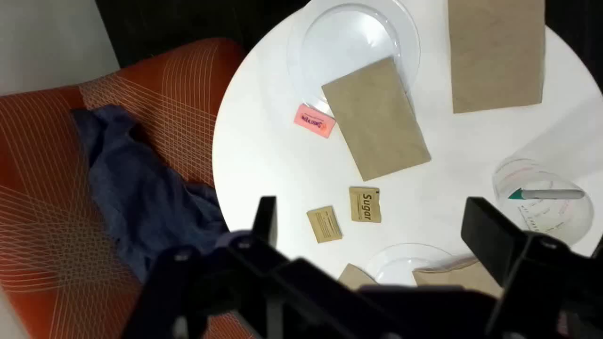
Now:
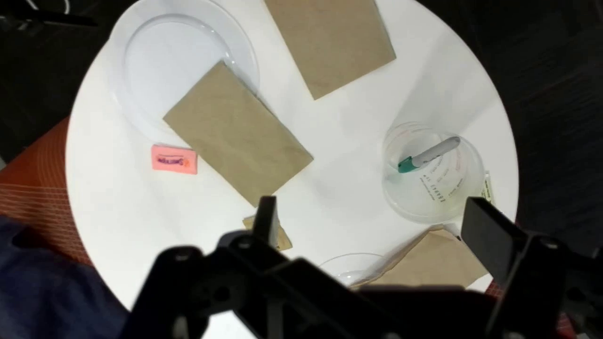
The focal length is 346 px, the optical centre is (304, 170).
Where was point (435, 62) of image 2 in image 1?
[574, 117]
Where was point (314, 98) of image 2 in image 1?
[455, 111]
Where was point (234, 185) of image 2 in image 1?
[355, 158]
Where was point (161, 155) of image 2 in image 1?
[306, 114]
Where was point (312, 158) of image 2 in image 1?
[429, 158]
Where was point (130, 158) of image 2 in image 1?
[279, 108]
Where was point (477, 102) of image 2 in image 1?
[594, 162]
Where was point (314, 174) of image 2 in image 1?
[425, 172]
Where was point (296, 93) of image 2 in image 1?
[440, 103]
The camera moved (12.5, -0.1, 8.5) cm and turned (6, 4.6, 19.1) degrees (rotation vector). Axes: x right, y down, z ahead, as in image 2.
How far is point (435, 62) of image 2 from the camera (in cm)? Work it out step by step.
Same point in image 1: (574, 117)
Lens distortion: small
Corrected for the turn = (574, 117) rotated by (-6, -4.6, -19.1) degrees = (504, 80)
Parallax in x = 504 - 435 = 69 px
Pixels from centre = 504 - 304 = 200 px
Depth = (focal length * move right - pixels from centre * move ahead) / parallax = (346 * 12.5 - 200 * 8.5) / 69 = (4325 - 1700) / 69 = 2625 / 69 = 38.0 cm
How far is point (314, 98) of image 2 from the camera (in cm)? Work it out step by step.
Same point in image 1: (455, 111)
Lens distortion: small
Corrected for the turn = (455, 111) rotated by (-6, -4.6, -19.1) degrees = (401, 109)
Parallax in x = 401 - 314 = 87 px
Pixels from centre = 401 - 304 = 97 px
Depth = (focal length * move right - pixels from centre * move ahead) / parallax = (346 * 12.5 - 97 * 8.5) / 87 = (4325 - 824.5) / 87 = 3500.5 / 87 = 40.2 cm
